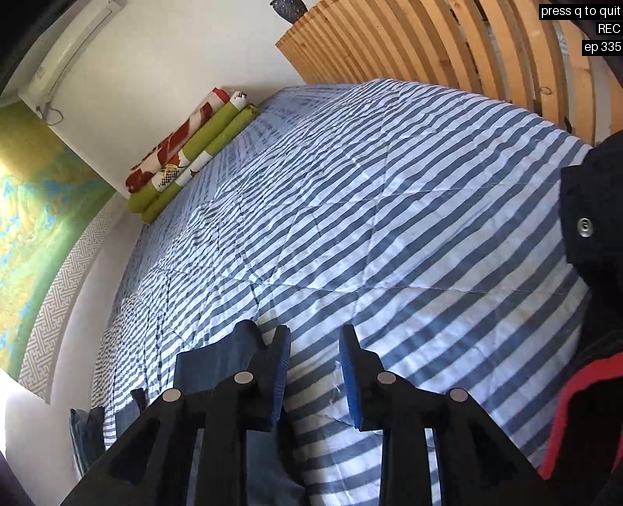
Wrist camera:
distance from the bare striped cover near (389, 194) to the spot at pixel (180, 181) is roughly 113.3 cm
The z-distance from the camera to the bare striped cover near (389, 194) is 21.1 cm.
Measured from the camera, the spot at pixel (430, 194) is 18.6 cm away.
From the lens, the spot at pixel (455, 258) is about 14.7 cm away.
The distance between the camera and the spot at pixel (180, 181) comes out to 100.2 cm.
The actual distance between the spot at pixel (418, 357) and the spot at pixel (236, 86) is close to 156.3 cm.
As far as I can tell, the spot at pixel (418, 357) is 13.1 cm from the camera.
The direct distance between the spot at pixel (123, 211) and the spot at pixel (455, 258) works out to 173.9 cm.
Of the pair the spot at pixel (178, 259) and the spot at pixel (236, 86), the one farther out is the spot at pixel (236, 86).
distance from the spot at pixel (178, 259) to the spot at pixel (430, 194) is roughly 47.0 cm
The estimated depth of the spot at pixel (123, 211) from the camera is 118.4 cm.
